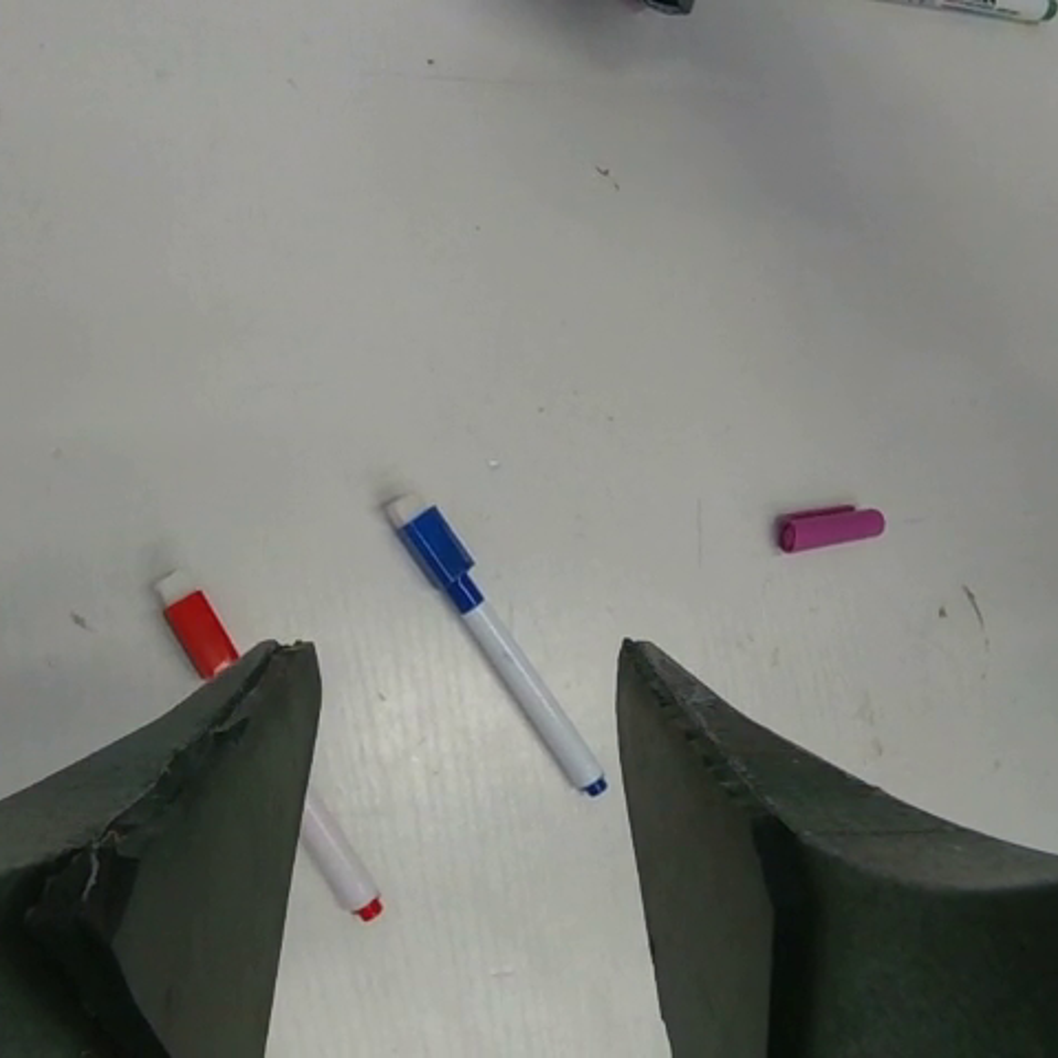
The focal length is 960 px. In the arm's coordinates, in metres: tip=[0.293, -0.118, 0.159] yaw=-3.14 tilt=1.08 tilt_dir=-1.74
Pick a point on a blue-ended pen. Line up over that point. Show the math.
Blue-ended pen: at (444, 560)
Where the gripper would land: (321, 678)
Gap right in the image ≈ 0.034 m
Gap up in the image ≈ 0.036 m
Image right, in the arm's axes = (cos(yaw), sin(yaw)) = (cos(-3.14), sin(-3.14)) = (-1.000, -0.002)
Image up, in the arm's axes = (-sin(yaw), cos(yaw)) = (0.002, -1.000)
Move = gap right × image right + gap up × image up = 0.034 × (-1.000, -0.002) + 0.036 × (0.002, -1.000) = (-0.034, -0.036) m
New position = tip + move = (0.293, -0.118) + (-0.034, -0.036) = (0.259, -0.154) m
Distance to move = √((-0.034)² + (-0.036)²) = 0.050 m
Lined up before moving (within 0.02 m)? 0.050 ≥ 0.02, so no
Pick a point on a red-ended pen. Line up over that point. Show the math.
Red-ended pen: at (190, 618)
Where the gripper would land: (321, 678)
Gap right in the image ≈ -0.039 m
Gap up in the image ≈ 0.016 m
Image right, in the arm's axes = (cos(yaw), sin(yaw)) = (cos(-3.14), sin(-3.14)) = (-1.000, -0.002)
Image up, in the arm's axes = (-sin(yaw), cos(yaw)) = (0.002, -1.000)
Move = gap right × image right + gap up × image up = -0.039 × (-1.000, -0.002) + 0.016 × (0.002, -1.000) = (0.039, -0.016) m
New position = tip + move = (0.293, -0.118) + (0.039, -0.016) = (0.332, -0.134) m
Distance to move = √(0.039² + (-0.016)²) = 0.042 m
Lined up before moving (within 0.02 m)? 0.042 ≥ 0.02, so no
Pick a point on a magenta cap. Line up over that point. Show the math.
Magenta cap: at (827, 527)
Where the gripper would land: (321, 678)
Gap right in the image ≈ 0.177 m
Gap up in the image ≈ 0.055 m
Image right, in the arm's axes = (cos(yaw), sin(yaw)) = (cos(-3.14), sin(-3.14)) = (-1.000, -0.002)
Image up, in the arm's axes = (-sin(yaw), cos(yaw)) = (0.002, -1.000)
Move = gap right × image right + gap up × image up = 0.177 × (-1.000, -0.002) + 0.055 × (0.002, -1.000) = (-0.177, -0.055) m
New position = tip + move = (0.293, -0.118) + (-0.177, -0.055) = (0.116, -0.173) m
Distance to move = √((-0.177)² + (-0.055)²) = 0.185 m
Lined up before moving (within 0.02 m)? 0.185 ≥ 0.02, so no
